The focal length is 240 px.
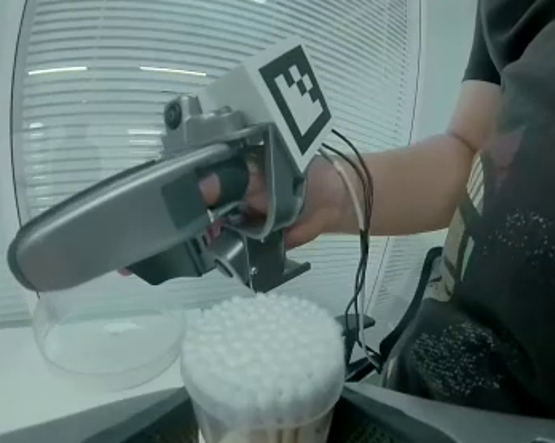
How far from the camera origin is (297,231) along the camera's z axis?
7.04 inches

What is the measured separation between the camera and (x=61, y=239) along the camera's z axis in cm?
7.8

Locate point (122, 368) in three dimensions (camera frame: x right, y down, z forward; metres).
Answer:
(-0.280, 0.255, 0.326)

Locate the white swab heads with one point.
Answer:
[260,344]

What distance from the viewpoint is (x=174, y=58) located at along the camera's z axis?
43.4 centimetres

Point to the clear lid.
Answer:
(107, 344)

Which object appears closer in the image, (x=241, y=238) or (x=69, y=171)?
(x=241, y=238)

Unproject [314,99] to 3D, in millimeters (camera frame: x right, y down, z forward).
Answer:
(23, -76, 147)

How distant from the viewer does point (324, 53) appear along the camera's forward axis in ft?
1.912

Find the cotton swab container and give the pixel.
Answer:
(260, 416)

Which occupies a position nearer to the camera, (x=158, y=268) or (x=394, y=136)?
(x=158, y=268)

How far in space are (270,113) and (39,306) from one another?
61.9 centimetres

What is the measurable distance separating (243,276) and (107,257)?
0.279 ft

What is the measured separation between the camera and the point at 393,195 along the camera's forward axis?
0.696 feet

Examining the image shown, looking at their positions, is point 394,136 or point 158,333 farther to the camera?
point 394,136

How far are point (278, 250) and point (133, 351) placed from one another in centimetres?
41.5

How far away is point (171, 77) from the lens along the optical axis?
441 millimetres

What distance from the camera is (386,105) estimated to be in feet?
2.357

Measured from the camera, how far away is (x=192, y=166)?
11.0 centimetres

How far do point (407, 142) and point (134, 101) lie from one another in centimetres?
81.0
